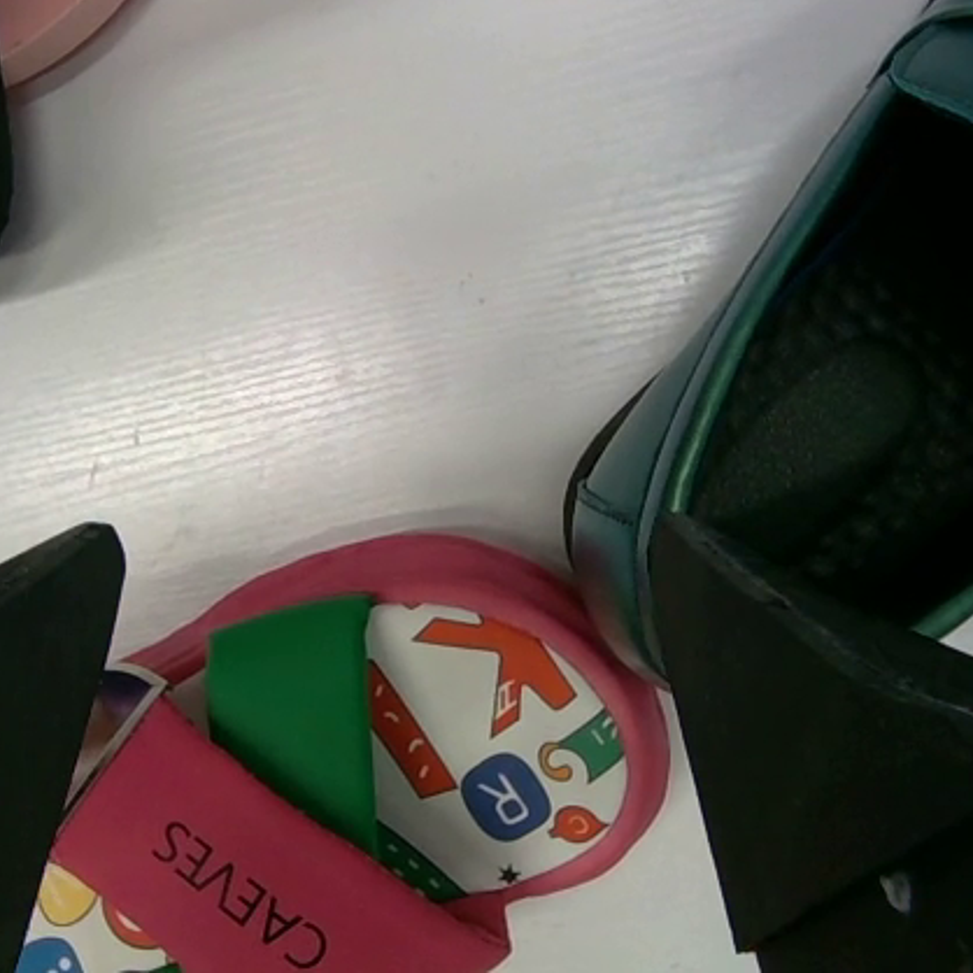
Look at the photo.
Is the red flip-flop at (434, 764) leftward or rightward of the gripper? Use a full sentence.
Answer:
With respect to the fingers, the red flip-flop at (434, 764) is located on the right.
Camera-to-red flip-flop at (434, 764) range in centimeters? Use a full sentence.
Answer:
Along the camera's viewing axis, the red flip-flop at (434, 764) is 24 centimetres out.
